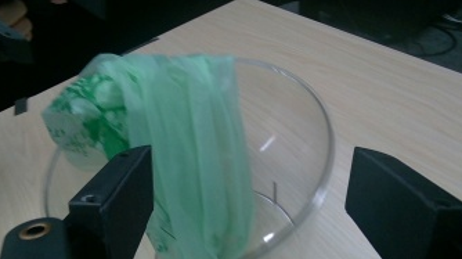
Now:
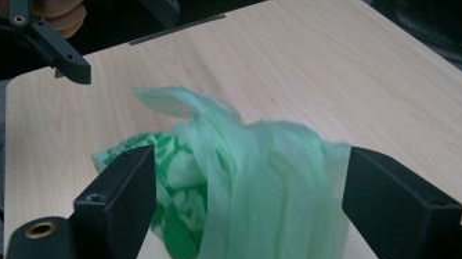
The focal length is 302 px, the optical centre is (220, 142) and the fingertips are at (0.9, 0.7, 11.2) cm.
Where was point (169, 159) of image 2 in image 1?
[95, 86]
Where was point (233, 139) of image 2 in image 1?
[137, 61]
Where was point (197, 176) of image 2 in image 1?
[119, 97]
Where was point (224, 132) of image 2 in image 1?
[130, 59]
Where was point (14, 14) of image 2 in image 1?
out of view
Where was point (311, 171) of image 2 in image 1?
[200, 73]
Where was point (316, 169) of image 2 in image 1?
[203, 72]
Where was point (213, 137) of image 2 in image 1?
[123, 63]
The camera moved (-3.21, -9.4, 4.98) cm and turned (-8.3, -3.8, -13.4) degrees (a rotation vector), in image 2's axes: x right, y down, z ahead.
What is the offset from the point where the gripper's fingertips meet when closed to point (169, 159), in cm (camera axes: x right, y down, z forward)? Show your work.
Same point in image 1: (95, 86)
Lens distortion: small
With the camera's turn undone = (95, 86) rotated by (8.3, 3.8, 13.4) degrees = (134, 15)
Parallax in y = 15 − 159 = -144 px
Pixels from centre = 15 − 142 = -127 px
Depth = (focal length × move down − pixels from centre × move ahead) / parallax = (302 × (-9.4) − (-127) × 4.98) / (-144) = (-2838.8 − (-632.46)) / (-144) = -2206.34 / (-144) = 15.3 cm
Right of the camera = (x − centre x) × depth / focal length = (169 − 220) × 15.3 / 302 = -2.6 cm
Down from the camera = (y − centre y) × depth / focal length = (159 − 142) × 15.3 / 302 = 0.9 cm
From the fingertips = (right, down, depth) − fingertips = (-2.6, 0.9, 15.3) − (0.9, 0.7, 11.2) = (-3.5, 0.2, 4.1) cm
Would closing now pinch that exact spot? no
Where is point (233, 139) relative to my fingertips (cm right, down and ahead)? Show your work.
Same point in image 1: (137, 61)
Lens distortion: small
With the camera's turn undone = (137, 61) rotated by (8.3, 3.8, 13.4) degrees = (181, -2)
Parallax in y = -2 − 139 = -141 px
Pixels from centre = -2 − 142 = -144 px
Depth = (focal length × move down − pixels from centre × move ahead) / parallax = (302 × (-9.4) − (-144) × 4.98) / (-141) = (-2838.8 − (-717.12)) / (-141) = -2121.68 / (-141) = 15.0 cm
Right of the camera = (x − centre x) × depth / focal length = (233 − 220) × 15.0 / 302 = 0.6 cm
Down from the camera = (y − centre y) × depth / focal length = (139 − 142) × 15.0 / 302 = -0.1 cm
From the fingertips = (right, down, depth) − fingertips = (0.6, -0.1, 15.0) − (0.9, 0.7, 11.2) = (-0.3, -0.8, 3.8) cm
Would closing now pinch that exact spot? no
